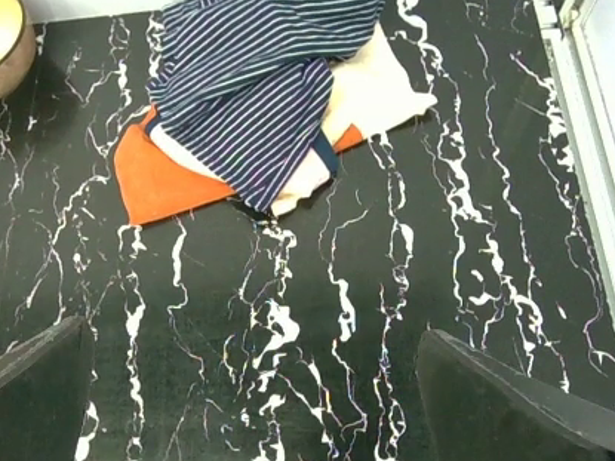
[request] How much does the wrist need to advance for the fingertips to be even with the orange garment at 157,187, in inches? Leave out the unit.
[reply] 12.3
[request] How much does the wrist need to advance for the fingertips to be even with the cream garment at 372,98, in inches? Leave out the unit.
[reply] 14.8
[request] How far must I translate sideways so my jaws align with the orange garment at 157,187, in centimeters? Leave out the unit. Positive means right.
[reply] -8.4
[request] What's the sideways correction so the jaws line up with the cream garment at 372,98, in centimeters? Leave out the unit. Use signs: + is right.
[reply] 11.1
